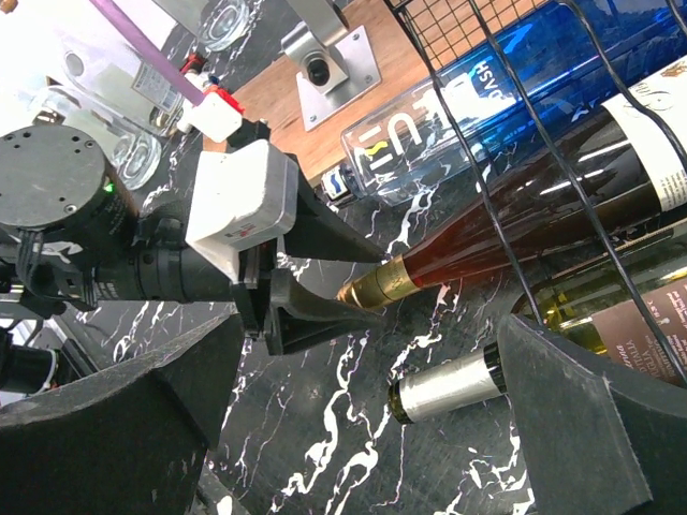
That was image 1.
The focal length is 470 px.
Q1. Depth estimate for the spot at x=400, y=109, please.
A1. 34.5 cm

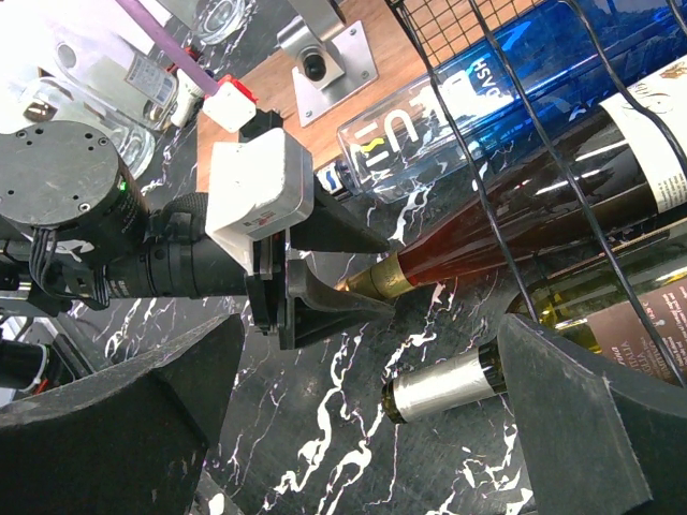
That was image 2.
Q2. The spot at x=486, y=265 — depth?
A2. 30.4 cm

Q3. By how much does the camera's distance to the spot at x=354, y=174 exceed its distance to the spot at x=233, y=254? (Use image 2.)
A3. 11.9 cm

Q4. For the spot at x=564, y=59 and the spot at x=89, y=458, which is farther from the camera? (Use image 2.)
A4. The spot at x=564, y=59

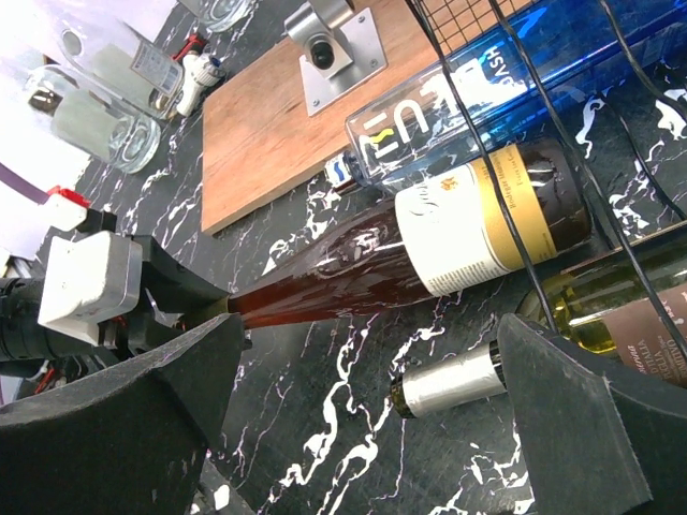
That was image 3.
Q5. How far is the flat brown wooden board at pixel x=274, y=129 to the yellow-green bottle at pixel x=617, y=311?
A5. 42.6 cm

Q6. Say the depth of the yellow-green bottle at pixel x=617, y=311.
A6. 20.3 cm

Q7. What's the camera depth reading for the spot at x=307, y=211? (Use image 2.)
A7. 22.0 cm

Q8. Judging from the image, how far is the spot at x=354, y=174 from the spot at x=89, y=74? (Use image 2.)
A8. 52.7 cm

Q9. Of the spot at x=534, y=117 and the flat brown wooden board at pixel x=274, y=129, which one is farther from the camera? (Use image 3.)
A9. The flat brown wooden board at pixel x=274, y=129

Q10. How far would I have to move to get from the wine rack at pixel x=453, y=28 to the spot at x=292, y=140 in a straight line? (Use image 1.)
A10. 20.5 cm

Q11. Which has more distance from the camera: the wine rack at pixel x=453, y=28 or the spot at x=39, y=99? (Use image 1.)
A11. The spot at x=39, y=99

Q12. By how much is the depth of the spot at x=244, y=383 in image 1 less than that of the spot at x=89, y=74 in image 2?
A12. 22.2 cm

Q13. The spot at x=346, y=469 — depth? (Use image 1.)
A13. 35.9 cm

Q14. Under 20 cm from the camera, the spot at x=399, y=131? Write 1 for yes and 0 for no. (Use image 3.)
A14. 0

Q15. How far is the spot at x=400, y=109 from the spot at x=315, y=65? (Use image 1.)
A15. 16.9 cm

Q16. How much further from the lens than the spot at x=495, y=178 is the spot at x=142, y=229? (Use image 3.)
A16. 40.4 cm

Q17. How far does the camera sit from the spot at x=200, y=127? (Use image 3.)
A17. 66.7 cm

